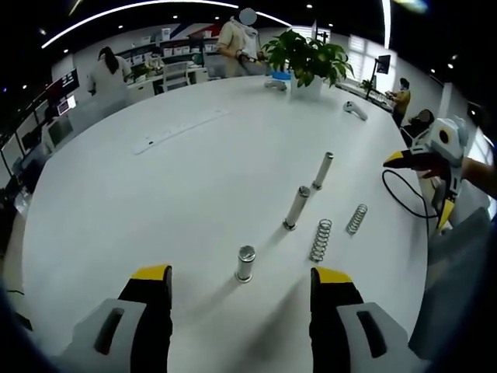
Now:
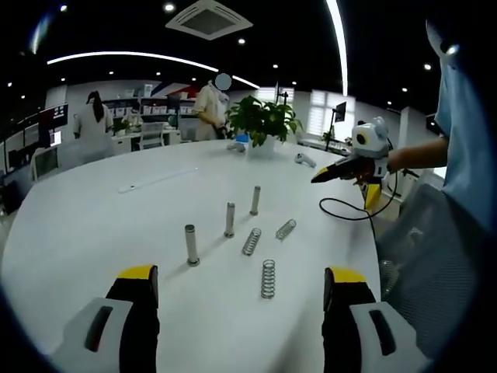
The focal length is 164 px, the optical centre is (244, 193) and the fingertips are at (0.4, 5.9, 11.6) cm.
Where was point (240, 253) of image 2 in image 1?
[305, 258]
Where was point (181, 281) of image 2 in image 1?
[230, 305]
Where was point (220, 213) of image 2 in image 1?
[270, 181]
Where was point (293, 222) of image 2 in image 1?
[364, 208]
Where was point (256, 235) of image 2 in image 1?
[326, 230]
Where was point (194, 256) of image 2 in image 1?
[247, 274]
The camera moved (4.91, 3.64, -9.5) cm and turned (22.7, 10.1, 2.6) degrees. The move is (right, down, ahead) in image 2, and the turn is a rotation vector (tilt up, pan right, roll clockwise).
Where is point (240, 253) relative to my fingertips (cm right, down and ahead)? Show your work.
Same point in image 1: (305, 258)
Lens distortion: large, but it has little effect on this depth
Without the rotation = (305, 258) rotated by (-22.7, -10.1, -2.6) degrees = (291, 342)
Shift in y = 342 - 253 = 89 px
Pixels from centre = 342 - 193 = 149 px
Depth = (focal length * move down - pixels from centre * move ahead) / shift = (164 * 3.64 - 149 * (-9.5)) / 89 = (596.96 - (-1415.5)) / 89 = 2012.46 / 89 = 22.6 cm
Right of the camera: about -0.6 cm
Down from the camera: about 8.8 cm
Offset = (right, down, depth) - fingertips = (-0.6, 8.8, 22.6) - (0.4, 5.9, 11.6) = (-1.0, 2.9, 11.0) cm
Would the fingertips close on that exact spot? no
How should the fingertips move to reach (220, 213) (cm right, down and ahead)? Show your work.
Same point in image 1: (270, 181)
Lens distortion: small
Without the rotation = (270, 181) rotated by (-22.7, -10.1, -2.6) degrees = (242, 247)
Shift in y = 247 - 213 = 34 px
Pixels from centre = 247 - 193 = 54 px
Depth = (focal length * move down - pixels from centre * move ahead) / shift = (164 * 3.64 - 54 * (-9.5)) / 34 = (596.96 - (-513)) / 34 = 1109.96 / 34 = 32.6 cm
Right of the camera = (x - centre x) * depth / focal length = (220 - 244) * 32.6 / 164 = -4.8 cm
Down from the camera = (y - centre y) * depth / focal length = (213 - 193) * 32.6 / 164 = 4.0 cm
Offset = (right, down, depth) - fingertips = (-4.8, 4.0, 32.6) - (0.4, 5.9, 11.6) = (-5.2, -1.9, 21.0) cm
Would the fingertips close on that exact spot? no
